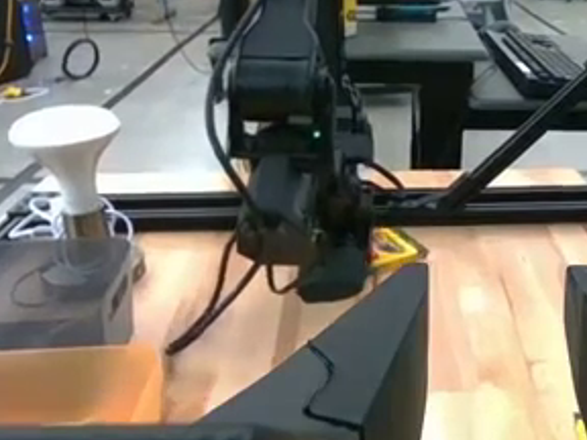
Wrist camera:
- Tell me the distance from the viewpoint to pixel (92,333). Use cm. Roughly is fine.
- 58 centimeters
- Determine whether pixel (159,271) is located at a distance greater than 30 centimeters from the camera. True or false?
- true
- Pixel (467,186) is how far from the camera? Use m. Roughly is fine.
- 0.80 meters
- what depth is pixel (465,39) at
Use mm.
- 1098 millimeters
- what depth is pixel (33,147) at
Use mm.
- 634 millimeters
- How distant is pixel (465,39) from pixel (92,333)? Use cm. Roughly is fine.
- 80 centimeters
